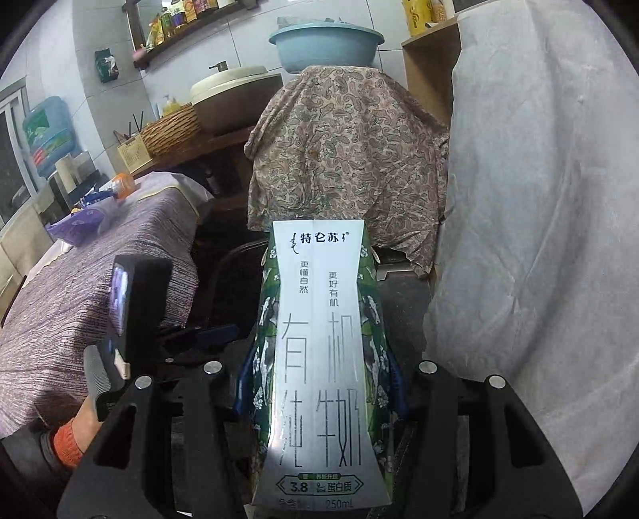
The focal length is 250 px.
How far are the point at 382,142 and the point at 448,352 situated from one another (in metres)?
0.524

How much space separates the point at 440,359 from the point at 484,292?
0.797 ft

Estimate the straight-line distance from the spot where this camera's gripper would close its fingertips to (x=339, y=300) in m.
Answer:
0.048

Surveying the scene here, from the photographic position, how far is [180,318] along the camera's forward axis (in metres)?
0.273

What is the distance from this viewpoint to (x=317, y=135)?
589 millimetres

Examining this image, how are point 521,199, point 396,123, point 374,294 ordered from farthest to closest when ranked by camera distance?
point 396,123, point 521,199, point 374,294

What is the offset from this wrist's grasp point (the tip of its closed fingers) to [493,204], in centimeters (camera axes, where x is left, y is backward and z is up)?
(-22.1, -12.4, 10.5)

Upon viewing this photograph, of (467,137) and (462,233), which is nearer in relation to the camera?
(467,137)

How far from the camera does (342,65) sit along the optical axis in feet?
1.716

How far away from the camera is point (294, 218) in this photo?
740 millimetres

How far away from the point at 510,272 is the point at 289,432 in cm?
30.5

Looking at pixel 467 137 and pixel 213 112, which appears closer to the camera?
pixel 467 137

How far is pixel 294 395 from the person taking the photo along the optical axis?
6.7 cm

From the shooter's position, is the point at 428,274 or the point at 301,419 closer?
the point at 301,419

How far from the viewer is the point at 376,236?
76.6 centimetres

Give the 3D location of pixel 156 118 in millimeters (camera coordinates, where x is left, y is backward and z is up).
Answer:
(898, -965, 766)

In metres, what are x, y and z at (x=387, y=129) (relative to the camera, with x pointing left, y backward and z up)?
(-0.172, -0.553, 0.329)

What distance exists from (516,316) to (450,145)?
326 mm

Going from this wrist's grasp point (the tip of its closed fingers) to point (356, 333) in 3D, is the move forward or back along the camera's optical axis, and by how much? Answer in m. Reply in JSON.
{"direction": "back", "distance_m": 0.049}

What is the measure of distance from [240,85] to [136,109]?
2.896ft

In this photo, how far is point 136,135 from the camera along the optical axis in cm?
77.8

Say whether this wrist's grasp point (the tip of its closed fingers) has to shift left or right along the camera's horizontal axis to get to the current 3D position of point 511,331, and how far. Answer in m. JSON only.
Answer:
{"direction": "right", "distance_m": 0.234}

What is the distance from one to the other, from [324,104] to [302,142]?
120 mm

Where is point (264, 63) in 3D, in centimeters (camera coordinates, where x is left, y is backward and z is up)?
(24.1, -80.5, 84.9)

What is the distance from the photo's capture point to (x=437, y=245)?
75.8cm

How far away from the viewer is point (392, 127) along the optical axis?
0.547 m

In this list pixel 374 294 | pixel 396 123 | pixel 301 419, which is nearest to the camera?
pixel 301 419
